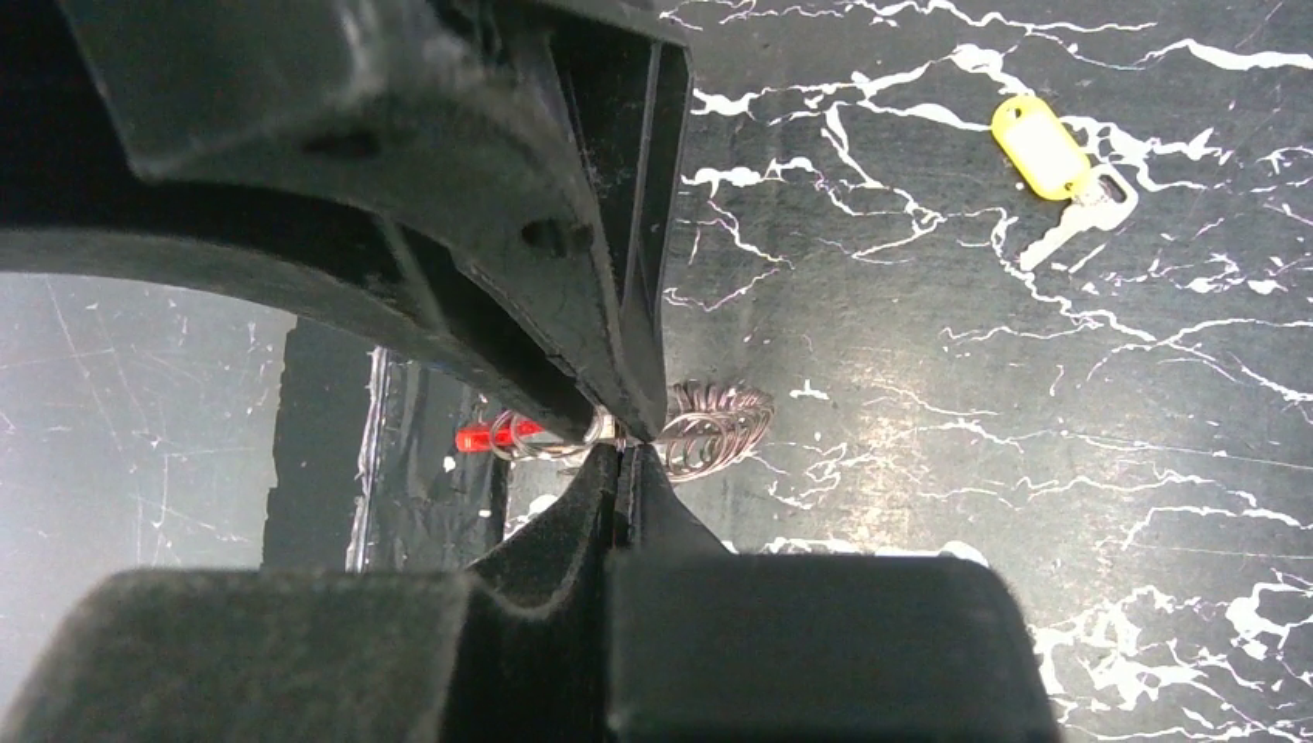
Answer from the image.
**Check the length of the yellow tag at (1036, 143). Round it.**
5 cm

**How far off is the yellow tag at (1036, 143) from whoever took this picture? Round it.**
28 cm

